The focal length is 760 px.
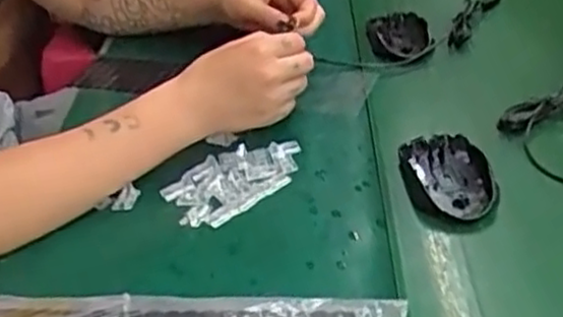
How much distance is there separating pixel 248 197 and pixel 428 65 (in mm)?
285

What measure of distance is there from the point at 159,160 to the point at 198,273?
0.135 meters

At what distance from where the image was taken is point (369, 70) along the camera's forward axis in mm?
784

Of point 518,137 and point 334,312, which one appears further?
point 518,137

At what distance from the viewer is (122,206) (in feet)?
2.065

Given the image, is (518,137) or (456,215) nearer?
(456,215)

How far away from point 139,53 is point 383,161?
384mm

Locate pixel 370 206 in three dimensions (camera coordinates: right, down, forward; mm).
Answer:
(69, 37, 581)

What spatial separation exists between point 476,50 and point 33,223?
1.576 ft

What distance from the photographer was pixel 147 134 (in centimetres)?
63.3

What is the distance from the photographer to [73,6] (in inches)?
36.65

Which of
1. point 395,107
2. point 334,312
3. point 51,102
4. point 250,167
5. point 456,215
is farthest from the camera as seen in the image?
point 51,102

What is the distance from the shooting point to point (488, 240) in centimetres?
55.3

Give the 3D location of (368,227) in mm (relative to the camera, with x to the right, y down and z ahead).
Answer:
(65, 51, 563)

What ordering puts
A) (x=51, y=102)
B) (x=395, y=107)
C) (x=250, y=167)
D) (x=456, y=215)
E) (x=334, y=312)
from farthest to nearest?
1. (x=51, y=102)
2. (x=395, y=107)
3. (x=250, y=167)
4. (x=456, y=215)
5. (x=334, y=312)

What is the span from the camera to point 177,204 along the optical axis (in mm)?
618

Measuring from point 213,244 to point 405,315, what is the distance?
173 mm

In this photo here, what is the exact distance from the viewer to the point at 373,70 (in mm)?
786

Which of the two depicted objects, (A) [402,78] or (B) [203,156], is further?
(A) [402,78]

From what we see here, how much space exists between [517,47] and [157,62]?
15.64 inches

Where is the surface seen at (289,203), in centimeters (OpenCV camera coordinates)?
(0.6, 3.6, 60.2)

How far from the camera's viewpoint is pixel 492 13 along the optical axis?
0.896m

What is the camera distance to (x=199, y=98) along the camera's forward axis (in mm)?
632
